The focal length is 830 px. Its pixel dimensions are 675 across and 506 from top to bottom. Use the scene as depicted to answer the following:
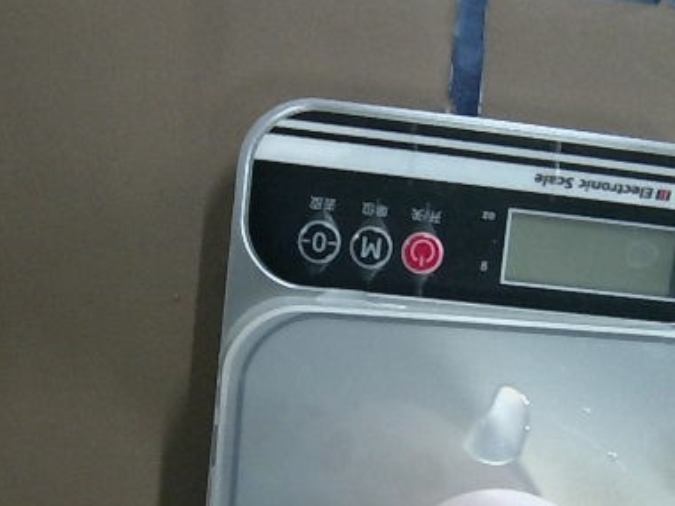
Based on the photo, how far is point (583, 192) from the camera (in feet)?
0.778

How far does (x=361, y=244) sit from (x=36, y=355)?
0.330 feet

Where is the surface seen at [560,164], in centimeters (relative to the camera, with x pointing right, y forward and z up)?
(6.3, 23.6, 2.5)

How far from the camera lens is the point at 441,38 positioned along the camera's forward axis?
25.5 cm

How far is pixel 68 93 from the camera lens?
24.2 centimetres

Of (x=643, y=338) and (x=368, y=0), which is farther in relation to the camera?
(x=368, y=0)

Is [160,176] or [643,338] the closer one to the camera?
[643,338]

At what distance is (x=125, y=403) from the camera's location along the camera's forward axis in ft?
0.794

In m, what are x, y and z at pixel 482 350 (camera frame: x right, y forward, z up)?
(0.038, 0.218, -0.026)

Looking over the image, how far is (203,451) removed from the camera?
24.4 cm

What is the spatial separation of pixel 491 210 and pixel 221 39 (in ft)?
0.305

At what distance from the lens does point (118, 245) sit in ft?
0.798

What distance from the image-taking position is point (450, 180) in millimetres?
232

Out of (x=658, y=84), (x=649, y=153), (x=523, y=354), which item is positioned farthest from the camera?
(x=658, y=84)

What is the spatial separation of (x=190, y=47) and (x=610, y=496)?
0.174 m

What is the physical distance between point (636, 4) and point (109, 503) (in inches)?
8.71

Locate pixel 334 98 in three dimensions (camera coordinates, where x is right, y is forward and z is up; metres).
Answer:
(-0.001, 0.251, 0.046)

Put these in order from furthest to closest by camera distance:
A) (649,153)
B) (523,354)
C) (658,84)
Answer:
1. (658,84)
2. (649,153)
3. (523,354)

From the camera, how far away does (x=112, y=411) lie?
0.792 feet

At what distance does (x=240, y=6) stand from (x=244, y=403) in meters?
0.117

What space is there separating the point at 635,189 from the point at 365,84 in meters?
0.084

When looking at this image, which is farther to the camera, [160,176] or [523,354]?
[160,176]

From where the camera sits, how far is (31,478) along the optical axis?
0.781ft
